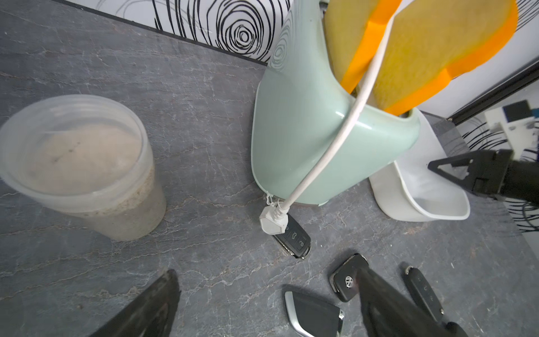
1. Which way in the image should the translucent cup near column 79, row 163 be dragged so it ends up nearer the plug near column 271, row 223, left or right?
right
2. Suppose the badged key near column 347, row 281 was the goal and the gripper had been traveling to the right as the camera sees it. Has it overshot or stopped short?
stopped short
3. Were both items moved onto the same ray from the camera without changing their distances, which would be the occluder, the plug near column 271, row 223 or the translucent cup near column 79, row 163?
the translucent cup
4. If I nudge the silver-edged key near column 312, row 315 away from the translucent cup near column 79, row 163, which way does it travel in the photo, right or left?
right
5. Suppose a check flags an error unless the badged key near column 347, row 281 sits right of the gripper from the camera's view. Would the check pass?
yes
